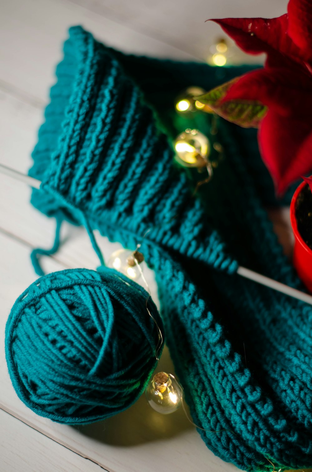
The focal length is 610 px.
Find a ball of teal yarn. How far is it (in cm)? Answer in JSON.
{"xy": [81, 344], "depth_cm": 35.7}
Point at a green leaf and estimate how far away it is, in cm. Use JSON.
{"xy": [234, 107], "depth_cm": 34.8}
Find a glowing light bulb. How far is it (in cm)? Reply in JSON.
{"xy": [164, 393], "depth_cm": 40.1}
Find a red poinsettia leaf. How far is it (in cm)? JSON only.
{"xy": [264, 38], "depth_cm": 33.7}
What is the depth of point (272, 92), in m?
0.302
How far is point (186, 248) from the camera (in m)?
0.438
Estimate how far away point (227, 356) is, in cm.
39.6
